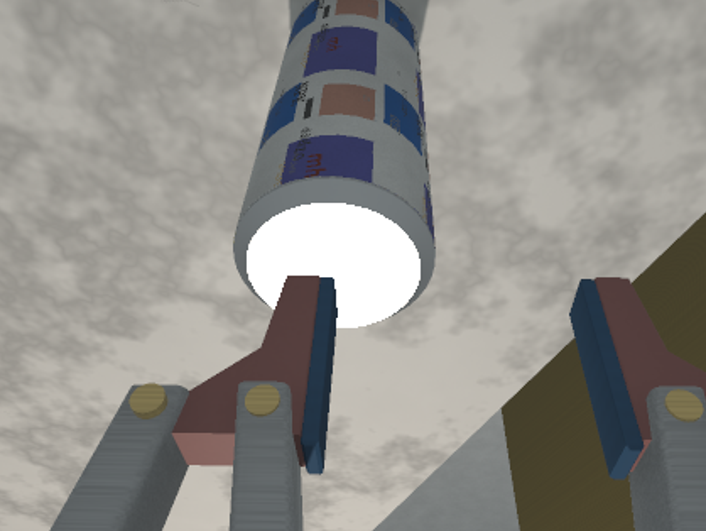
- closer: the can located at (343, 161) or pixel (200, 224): the can located at (343, 161)
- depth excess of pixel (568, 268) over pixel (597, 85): 0.08 m
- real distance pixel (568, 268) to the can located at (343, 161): 0.23 m
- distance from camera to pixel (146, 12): 0.25 m
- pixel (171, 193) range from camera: 0.32 m
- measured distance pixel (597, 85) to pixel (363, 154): 0.16 m
